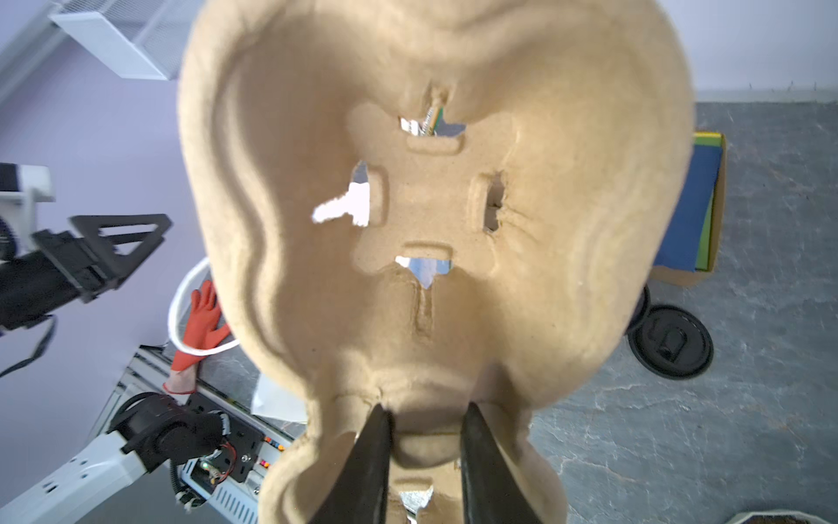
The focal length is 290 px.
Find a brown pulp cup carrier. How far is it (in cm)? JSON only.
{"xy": [544, 272], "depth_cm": 8.3}
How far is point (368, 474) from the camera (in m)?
0.07
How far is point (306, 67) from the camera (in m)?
0.06
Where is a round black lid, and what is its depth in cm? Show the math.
Pixel: (671, 342)
Opposite edges: (651, 370), (696, 318)
Span in pixels = √((696 - 651)² + (370 - 318)²) = 69 px
Physical span ≈ 8.6 cm
Distance = focal length · physical span / span in pixels = 290 · 8.6 / 69 = 36.1 cm
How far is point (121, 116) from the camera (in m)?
0.58
